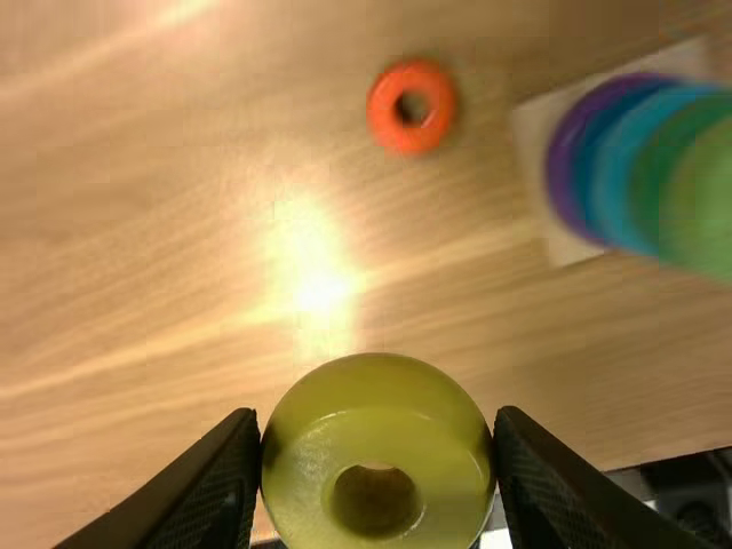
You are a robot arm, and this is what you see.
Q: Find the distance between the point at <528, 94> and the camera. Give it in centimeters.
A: 22.1 cm
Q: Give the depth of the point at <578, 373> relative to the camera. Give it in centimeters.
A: 27.4 cm
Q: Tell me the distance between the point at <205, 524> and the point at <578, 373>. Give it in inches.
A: 10.2 in
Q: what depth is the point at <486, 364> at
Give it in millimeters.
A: 276 mm
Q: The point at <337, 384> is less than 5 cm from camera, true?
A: no
